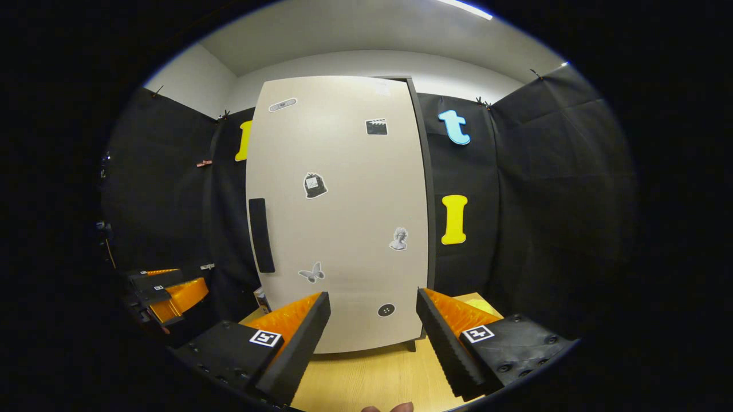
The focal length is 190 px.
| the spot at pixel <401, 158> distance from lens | 31.7 centimetres |
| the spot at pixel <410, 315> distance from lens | 32.5 centimetres |
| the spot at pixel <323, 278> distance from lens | 30.6 centimetres |
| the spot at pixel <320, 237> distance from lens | 30.5 centimetres |
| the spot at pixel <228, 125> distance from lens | 76.7 centimetres |
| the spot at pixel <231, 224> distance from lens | 80.2 centimetres |
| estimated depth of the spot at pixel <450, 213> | 81.8 centimetres |
